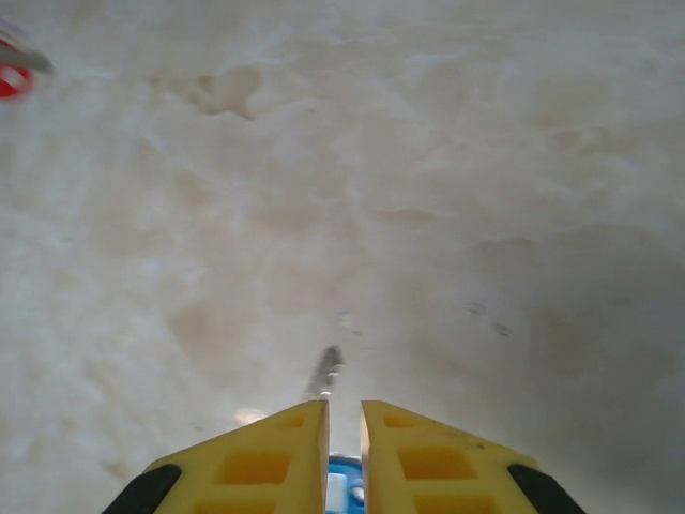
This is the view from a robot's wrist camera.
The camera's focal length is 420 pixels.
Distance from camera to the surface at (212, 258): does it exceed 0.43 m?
No.

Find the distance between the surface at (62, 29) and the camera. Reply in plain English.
That's 0.269 m.

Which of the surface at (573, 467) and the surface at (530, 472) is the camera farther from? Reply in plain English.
It's the surface at (573, 467).

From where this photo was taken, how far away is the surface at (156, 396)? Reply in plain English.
Its depth is about 0.197 m.

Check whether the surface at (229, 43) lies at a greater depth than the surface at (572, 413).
Yes.

